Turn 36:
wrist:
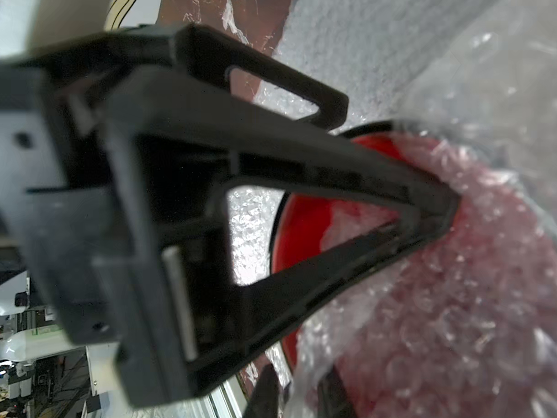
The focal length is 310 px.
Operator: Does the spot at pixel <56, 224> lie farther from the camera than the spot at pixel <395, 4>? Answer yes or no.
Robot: no
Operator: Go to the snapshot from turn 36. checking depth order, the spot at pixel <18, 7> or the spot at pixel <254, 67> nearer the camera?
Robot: the spot at pixel <18, 7>
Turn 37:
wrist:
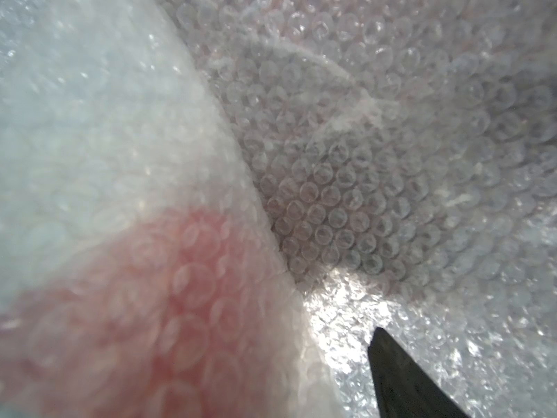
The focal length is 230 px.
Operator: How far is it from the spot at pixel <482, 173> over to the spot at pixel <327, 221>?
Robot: 68mm
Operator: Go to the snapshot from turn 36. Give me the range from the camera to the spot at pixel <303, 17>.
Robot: 231mm
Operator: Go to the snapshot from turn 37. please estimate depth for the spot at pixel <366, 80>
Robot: 99mm
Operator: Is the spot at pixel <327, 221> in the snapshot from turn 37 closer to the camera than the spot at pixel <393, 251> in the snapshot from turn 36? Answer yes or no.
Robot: no
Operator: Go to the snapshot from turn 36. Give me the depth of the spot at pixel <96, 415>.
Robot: 728mm
